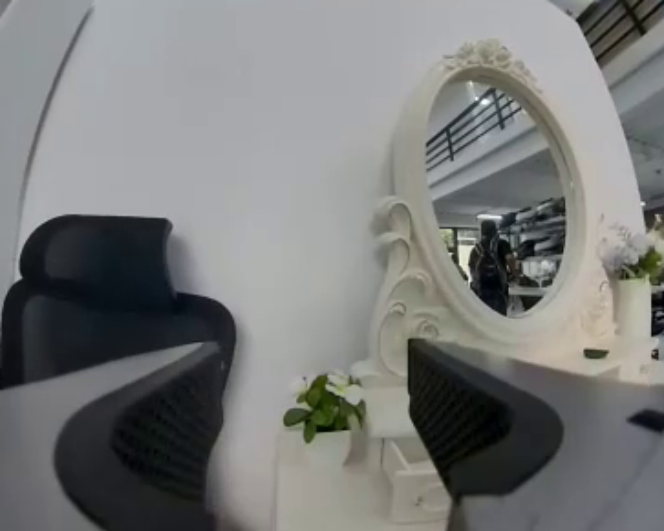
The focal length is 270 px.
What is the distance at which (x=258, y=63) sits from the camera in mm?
528

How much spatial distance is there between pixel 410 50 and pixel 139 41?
0.748 m

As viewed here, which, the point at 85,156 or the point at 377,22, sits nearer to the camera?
the point at 85,156

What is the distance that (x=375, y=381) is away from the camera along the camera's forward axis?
0.467 meters

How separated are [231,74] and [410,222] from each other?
530 mm

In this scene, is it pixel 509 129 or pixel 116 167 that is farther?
pixel 509 129

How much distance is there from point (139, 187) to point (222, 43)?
1.374 feet

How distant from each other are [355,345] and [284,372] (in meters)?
0.148

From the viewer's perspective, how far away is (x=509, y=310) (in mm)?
524

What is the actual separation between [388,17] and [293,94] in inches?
14.97

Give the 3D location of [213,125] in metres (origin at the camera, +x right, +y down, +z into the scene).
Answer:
(-0.263, -0.302, 0.520)

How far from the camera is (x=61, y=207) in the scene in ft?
1.576

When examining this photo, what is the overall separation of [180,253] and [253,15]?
25.29 inches

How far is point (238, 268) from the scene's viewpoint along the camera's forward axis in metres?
0.528

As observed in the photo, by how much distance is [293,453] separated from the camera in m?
0.395

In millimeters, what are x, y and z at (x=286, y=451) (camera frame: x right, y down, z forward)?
(-67, 296, 406)

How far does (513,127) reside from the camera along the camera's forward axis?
567mm

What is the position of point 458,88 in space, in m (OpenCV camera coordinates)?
(0.307, -0.404, 0.536)

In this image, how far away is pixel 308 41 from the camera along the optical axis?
53.9 cm

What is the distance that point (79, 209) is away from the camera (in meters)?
0.487
